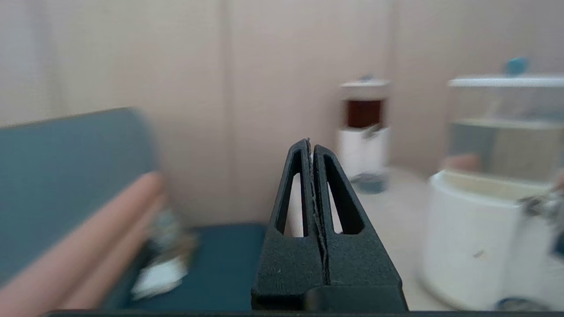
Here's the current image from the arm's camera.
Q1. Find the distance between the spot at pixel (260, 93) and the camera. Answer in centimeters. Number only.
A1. 142.7

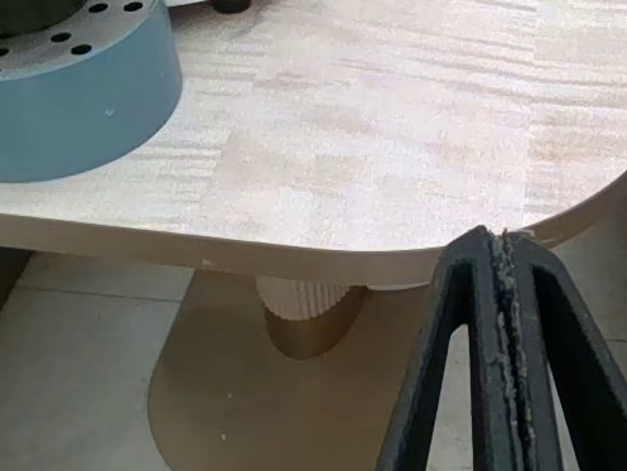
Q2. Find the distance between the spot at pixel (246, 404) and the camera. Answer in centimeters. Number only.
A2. 113.4

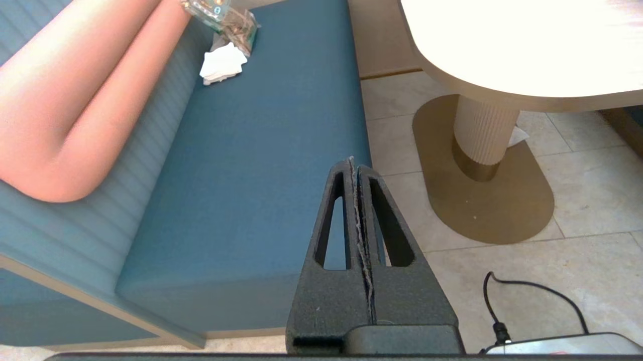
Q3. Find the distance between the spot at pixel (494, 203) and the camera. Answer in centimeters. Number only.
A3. 107.9

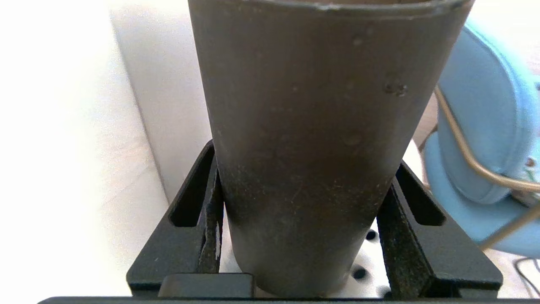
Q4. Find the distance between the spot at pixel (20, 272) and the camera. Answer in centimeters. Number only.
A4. 12.7

